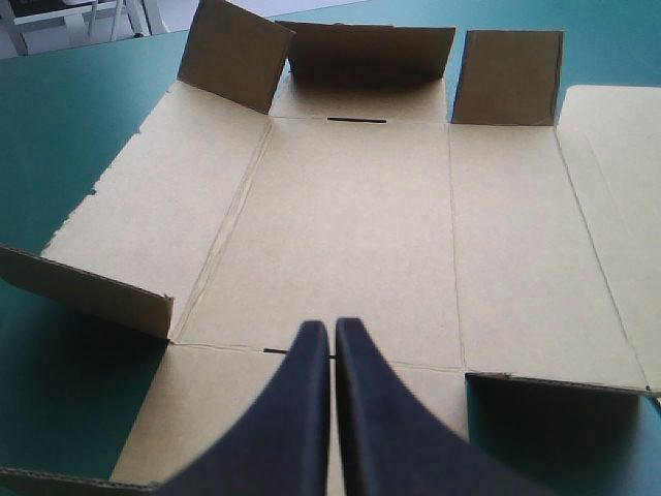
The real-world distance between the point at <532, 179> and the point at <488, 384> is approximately 0.18 m.
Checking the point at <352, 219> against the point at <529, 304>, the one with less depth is the point at <529, 304>.
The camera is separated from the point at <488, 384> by 0.28 m.
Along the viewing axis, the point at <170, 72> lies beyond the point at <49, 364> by 0.27 m.
